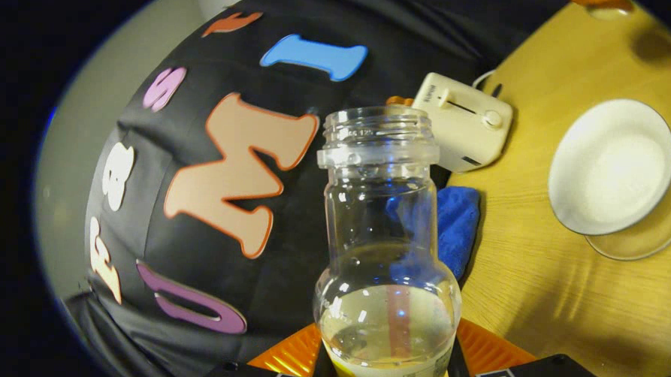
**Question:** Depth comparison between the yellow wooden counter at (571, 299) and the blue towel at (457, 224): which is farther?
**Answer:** The blue towel

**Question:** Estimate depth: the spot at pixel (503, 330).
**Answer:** 12.5cm

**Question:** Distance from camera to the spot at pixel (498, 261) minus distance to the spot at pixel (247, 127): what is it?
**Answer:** -32.9cm

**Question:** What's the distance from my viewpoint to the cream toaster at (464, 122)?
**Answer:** 26.7cm

